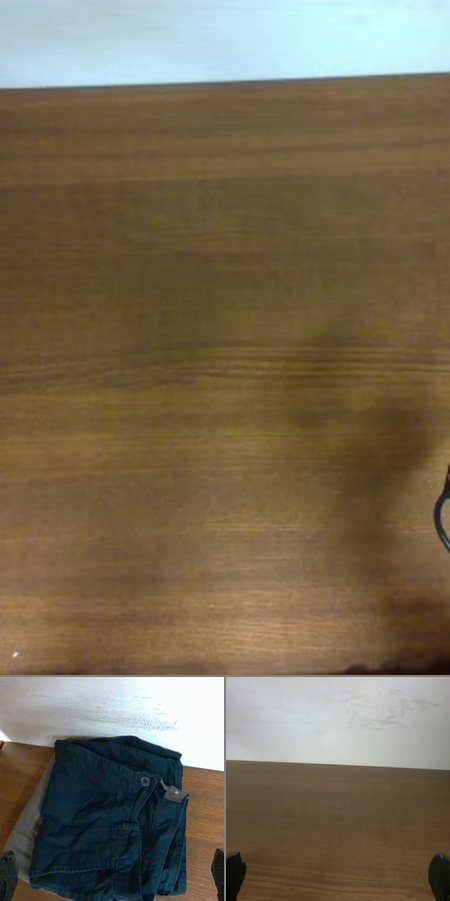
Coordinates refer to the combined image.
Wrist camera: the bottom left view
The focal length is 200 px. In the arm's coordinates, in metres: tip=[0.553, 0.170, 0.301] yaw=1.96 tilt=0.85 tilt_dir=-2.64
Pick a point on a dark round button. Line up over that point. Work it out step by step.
Dark round button: pixel (145, 781)
Going straight down, the gripper lands at: (133, 867)
Gap right in the image ≈ 0.024 m
Gap up in the image ≈ 0.139 m
Image right, in the arm's axes = (cos(yaw), sin(yaw)) = (cos(1.96), sin(1.96)) = (-0.379, 0.925)
Image up, in the arm's axes = (-sin(yaw), cos(yaw)) = (-0.925, -0.379)
Move = gap right * image right + gap up * image up = 0.024 * (-0.379, 0.925) + 0.139 * (-0.925, -0.379) = (-0.138, -0.030) m
Target = tip + move = (0.553, 0.170) + (-0.138, -0.030) = (0.415, 0.140) m
Length of the move = sqrt((-0.138)^2 + (-0.030)^2) = 0.141 m
Lined up before moving (within 0.02 m)? 0.141 >= 0.02, so no
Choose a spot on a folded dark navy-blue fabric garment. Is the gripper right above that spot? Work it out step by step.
Folded dark navy-blue fabric garment: pixel (110, 826)
Going straight down, the gripper lands at: (133, 867)
Gap right in the image ≈ -0.038 m
Gap up in the image ≈ 0.064 m
Image right, in the arm's axes = (cos(yaw), sin(yaw)) = (cos(1.96), sin(1.96)) = (-0.379, 0.925)
Image up, in the arm's axes = (-sin(yaw), cos(yaw)) = (-0.925, -0.379)
Move = gap right * image right + gap up * image up = -0.038 * (-0.379, 0.925) + 0.064 * (-0.925, -0.379) = (-0.045, -0.059) m
Target = tip + move = (0.553, 0.170) + (-0.045, -0.059) = (0.508, 0.111) m
Length of the move = sqrt((-0.045)^2 + (-0.059)^2) = 0.074 m
Lined up (within 0.02 m)? 0.074 >= 0.02, so no
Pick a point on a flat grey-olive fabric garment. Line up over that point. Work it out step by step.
Flat grey-olive fabric garment: pixel (26, 842)
Going straight down, the gripper lands at: (133, 867)
Gap right in the image ≈ -0.201 m
Gap up in the image ≈ 0.044 m
Image right, in the arm's axes = (cos(yaw), sin(yaw)) = (cos(1.96), sin(1.96)) = (-0.379, 0.925)
Image up, in the arm's axes = (-sin(yaw), cos(yaw)) = (-0.925, -0.379)
Move = gap right * image right + gap up * image up = -0.201 * (-0.379, 0.925) + 0.044 * (-0.925, -0.379) = (0.035, -0.203) m
Target = tip + move = (0.553, 0.170) + (0.035, -0.203) = (0.588, -0.033) m
Length of the move = sqrt(0.035^2 + (-0.203)^2) = 0.206 m
Lined up before moving (within 0.02 m)? 0.206 >= 0.02, so no
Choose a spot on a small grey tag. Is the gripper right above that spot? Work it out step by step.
Small grey tag: pixel (172, 794)
Going straight down, the gripper lands at: (133, 867)
Gap right in the image ≈ 0.066 m
Gap up in the image ≈ 0.113 m
Image right, in the arm's axes = (cos(yaw), sin(yaw)) = (cos(1.96), sin(1.96)) = (-0.379, 0.925)
Image up, in the arm's axes = (-sin(yaw), cos(yaw)) = (-0.925, -0.379)
Move = gap right * image right + gap up * image up = 0.066 * (-0.379, 0.925) + 0.113 * (-0.925, -0.379) = (-0.130, 0.018) m
Target = tip + move = (0.553, 0.170) + (-0.130, 0.018) = (0.423, 0.188) m
Length of the move = sqrt((-0.130)^2 + 0.018^2) = 0.131 m
Lined up (within 0.02 m)? 0.131 >= 0.02, so no
